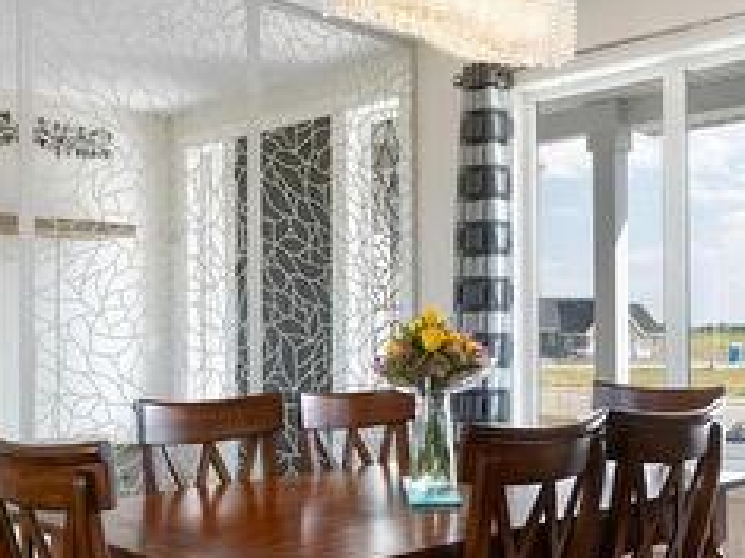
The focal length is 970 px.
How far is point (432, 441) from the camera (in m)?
2.43
